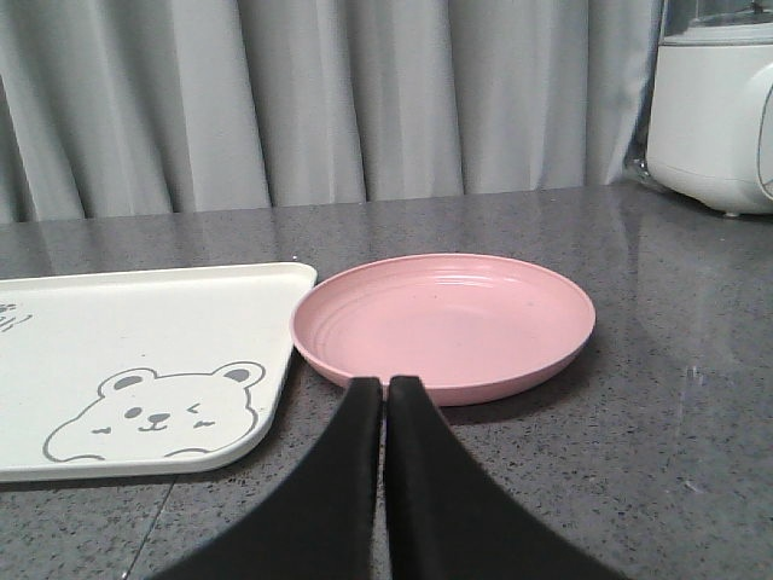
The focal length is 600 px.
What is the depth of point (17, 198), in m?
0.818
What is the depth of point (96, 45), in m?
0.726
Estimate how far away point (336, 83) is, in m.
0.729
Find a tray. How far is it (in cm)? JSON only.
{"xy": [138, 373], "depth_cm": 39.3}
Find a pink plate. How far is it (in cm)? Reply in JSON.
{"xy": [484, 326], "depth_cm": 41.5}
